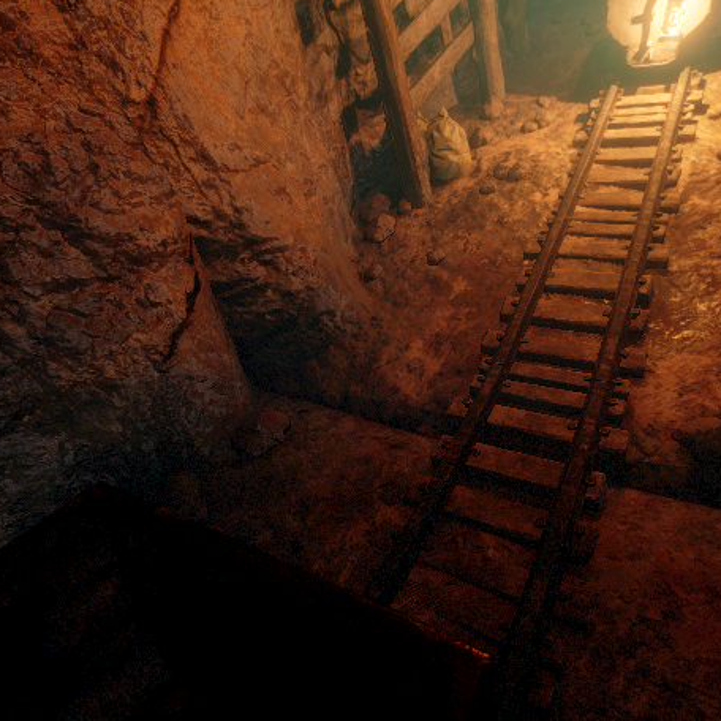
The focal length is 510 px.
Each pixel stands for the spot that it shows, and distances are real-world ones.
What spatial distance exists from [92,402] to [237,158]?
204 cm

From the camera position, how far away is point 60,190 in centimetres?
302

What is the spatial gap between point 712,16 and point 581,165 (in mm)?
3986

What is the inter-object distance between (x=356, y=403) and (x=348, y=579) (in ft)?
5.87

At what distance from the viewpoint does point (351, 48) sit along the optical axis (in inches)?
211

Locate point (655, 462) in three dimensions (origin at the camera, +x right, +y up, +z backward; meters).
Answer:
(1.89, -0.66, -3.18)

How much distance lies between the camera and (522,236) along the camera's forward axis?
4994mm

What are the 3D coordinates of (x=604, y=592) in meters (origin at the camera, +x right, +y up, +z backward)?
(1.22, -1.16, -2.45)

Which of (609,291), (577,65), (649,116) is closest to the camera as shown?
(609,291)

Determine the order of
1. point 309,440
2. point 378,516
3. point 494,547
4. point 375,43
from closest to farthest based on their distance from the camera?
point 494,547 → point 378,516 → point 309,440 → point 375,43

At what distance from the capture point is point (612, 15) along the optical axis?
5.71 m

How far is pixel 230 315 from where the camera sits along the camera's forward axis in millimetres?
4310

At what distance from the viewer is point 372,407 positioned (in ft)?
13.9

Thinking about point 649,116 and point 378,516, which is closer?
point 378,516

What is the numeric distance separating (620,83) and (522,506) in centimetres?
594

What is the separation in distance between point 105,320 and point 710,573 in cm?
374

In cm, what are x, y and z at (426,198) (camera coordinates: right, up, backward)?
(77, 186, -591)

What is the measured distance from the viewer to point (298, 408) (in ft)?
14.1

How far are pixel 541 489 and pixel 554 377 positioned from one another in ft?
3.22

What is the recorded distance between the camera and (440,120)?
5876 millimetres

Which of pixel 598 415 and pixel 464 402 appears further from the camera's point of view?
pixel 464 402

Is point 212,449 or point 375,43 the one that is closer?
point 212,449

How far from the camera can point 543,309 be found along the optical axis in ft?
13.6
